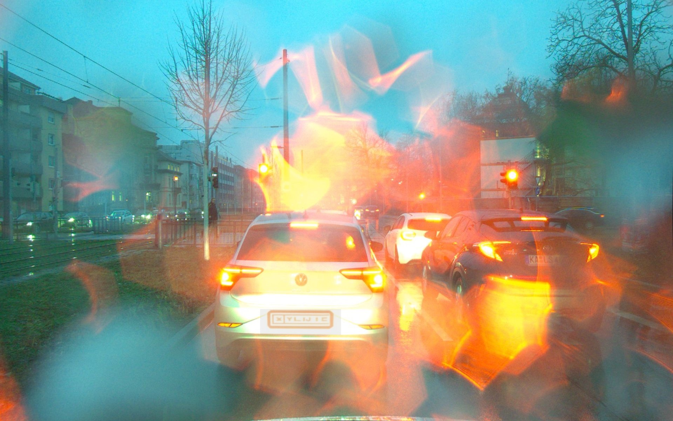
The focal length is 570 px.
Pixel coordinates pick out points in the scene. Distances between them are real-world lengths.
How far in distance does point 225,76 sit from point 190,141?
1.80m

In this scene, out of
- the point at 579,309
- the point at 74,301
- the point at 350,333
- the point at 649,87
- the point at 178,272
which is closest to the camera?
the point at 350,333

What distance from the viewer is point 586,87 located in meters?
14.5

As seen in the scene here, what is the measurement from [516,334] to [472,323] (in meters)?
0.56

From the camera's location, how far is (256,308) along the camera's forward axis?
5.13 meters

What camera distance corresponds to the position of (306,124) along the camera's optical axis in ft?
104

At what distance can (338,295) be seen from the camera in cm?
513

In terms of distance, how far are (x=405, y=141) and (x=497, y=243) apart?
725 centimetres

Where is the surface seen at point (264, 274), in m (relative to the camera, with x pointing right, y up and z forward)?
(-0.70, -0.58, 5.13)

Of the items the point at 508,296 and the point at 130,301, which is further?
the point at 130,301

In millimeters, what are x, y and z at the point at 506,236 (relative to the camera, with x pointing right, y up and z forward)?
(1967, -342, 6781)

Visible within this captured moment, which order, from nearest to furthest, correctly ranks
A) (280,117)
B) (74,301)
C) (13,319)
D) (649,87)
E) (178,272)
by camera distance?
(13,319) < (74,301) < (178,272) < (649,87) < (280,117)

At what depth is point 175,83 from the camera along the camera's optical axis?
14.3 meters

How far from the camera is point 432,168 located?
45.1 ft

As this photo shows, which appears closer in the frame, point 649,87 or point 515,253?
point 515,253

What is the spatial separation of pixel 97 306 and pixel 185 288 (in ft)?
6.78

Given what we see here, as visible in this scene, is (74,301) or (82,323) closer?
(82,323)

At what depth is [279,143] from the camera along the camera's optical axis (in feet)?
104

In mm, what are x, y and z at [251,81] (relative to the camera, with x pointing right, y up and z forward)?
(-2275, 3026, 14292)

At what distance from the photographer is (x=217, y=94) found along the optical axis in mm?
14289

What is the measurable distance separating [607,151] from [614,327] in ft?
29.4

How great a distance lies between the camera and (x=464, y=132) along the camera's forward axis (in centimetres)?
7948

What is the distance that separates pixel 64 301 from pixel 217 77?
6.87m
